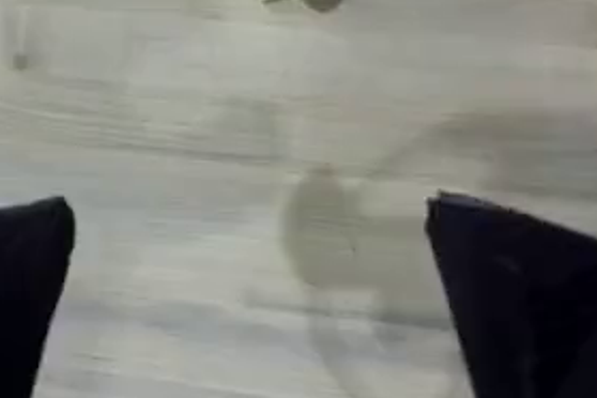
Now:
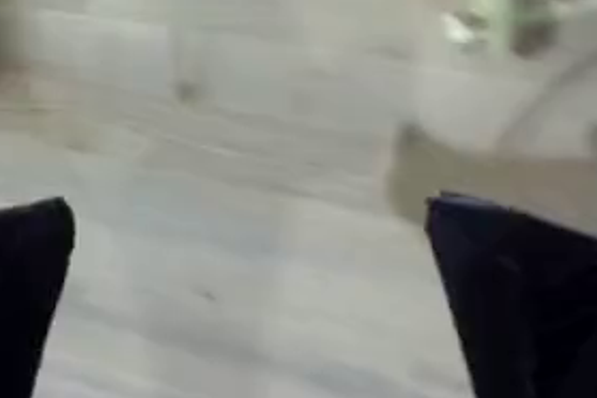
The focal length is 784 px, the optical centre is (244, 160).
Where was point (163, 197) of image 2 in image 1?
[0, 165]
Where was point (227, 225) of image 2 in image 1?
[65, 185]
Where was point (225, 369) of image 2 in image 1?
[69, 326]
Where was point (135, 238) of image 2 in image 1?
out of view
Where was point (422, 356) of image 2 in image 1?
[252, 286]
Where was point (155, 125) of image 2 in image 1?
out of view
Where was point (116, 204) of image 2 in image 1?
out of view
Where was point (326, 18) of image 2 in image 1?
out of view
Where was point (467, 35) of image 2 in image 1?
out of view
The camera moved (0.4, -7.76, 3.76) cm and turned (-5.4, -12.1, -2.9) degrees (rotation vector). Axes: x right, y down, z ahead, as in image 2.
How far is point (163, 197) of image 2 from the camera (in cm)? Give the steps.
Match in image 1: (0, 165)
Lens distortion: small
Corrected for the turn = (0, 165) rotated by (5.4, 12.1, 2.9) degrees = (174, 84)
Shift in y = 84 - 197 = -113 px
Pixels from centre = 84 - 160 = -76 px
Depth = (focal length * move down - pixels from centre * move ahead) / shift = (784 * (-7.76) - (-76) * 3.76) / (-113) = (-6083.84 - (-285.76)) / (-113) = -5798.08 / (-113) = 51.3 cm
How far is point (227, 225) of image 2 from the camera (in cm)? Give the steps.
Match in image 1: (65, 185)
Lens distortion: small
Corrected for the turn = (65, 185) rotated by (5.4, 12.1, 2.9) degrees = (234, 106)
Shift in y = 106 - 225 = -119 px
Pixels from centre = 106 - 160 = -54 px
Depth = (focal length * move down - pixels from centre * move ahead) / shift = (784 * (-7.76) - (-54) * 3.76) / (-119) = (-6083.84 - (-203.04)) / (-119) = -5880.8 / (-119) = 49.4 cm
